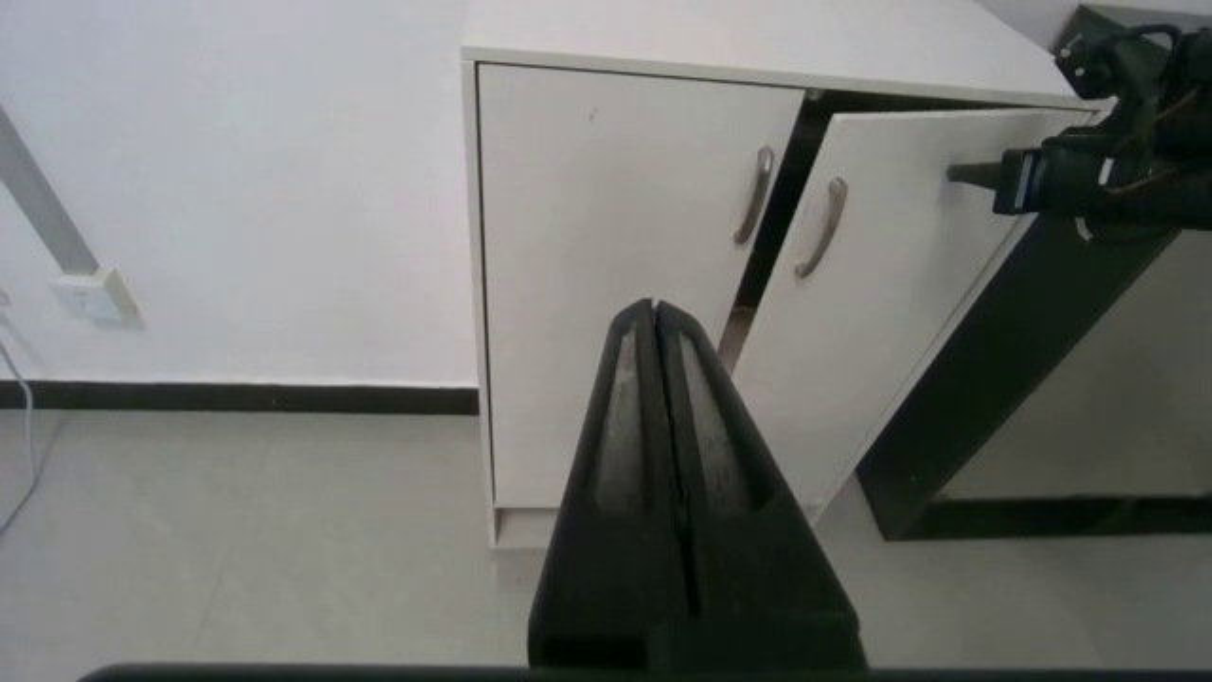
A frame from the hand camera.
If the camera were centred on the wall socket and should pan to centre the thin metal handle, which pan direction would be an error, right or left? Left
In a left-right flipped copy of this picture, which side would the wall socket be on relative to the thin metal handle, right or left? Right
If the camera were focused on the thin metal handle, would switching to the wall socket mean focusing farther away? Yes
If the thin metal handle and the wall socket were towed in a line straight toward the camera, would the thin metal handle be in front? Yes
